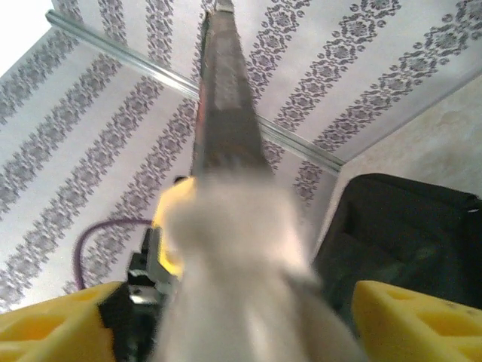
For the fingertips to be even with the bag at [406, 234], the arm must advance 7.6 inches.
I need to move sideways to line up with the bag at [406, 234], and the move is 7.0 inches right.
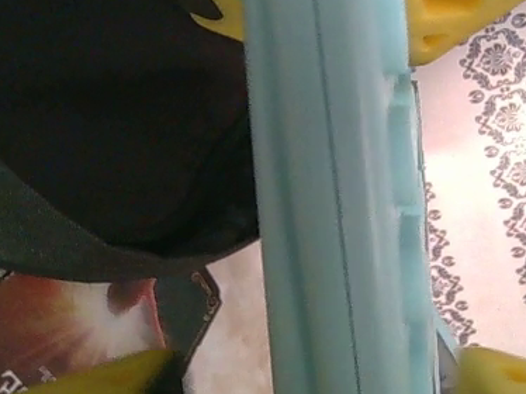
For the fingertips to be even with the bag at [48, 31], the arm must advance 6.6 inches.
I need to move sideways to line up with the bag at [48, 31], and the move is 4.5 inches left.
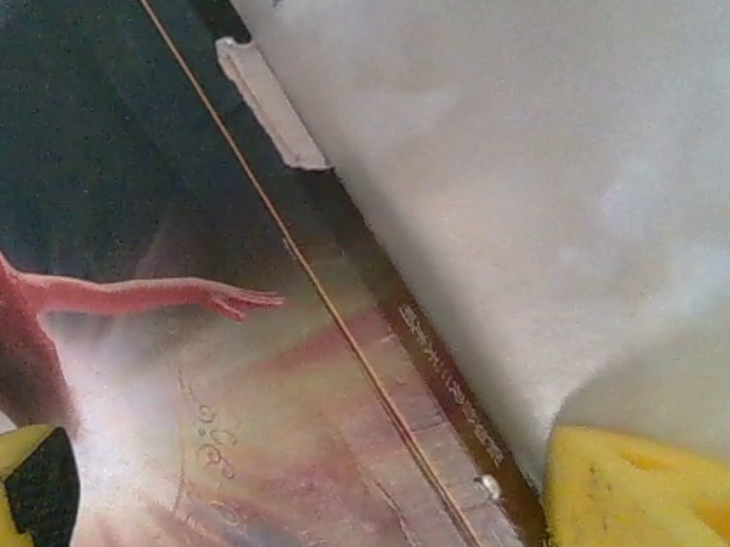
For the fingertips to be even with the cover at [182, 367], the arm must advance 0.6 inches.
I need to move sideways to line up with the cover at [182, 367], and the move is 0.8 inches left.
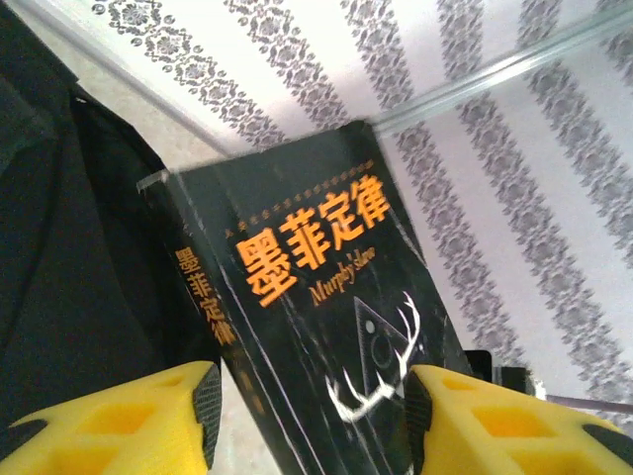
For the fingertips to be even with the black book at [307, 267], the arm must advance 3.3 inches.
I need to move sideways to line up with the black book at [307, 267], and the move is 0.1 inches left.
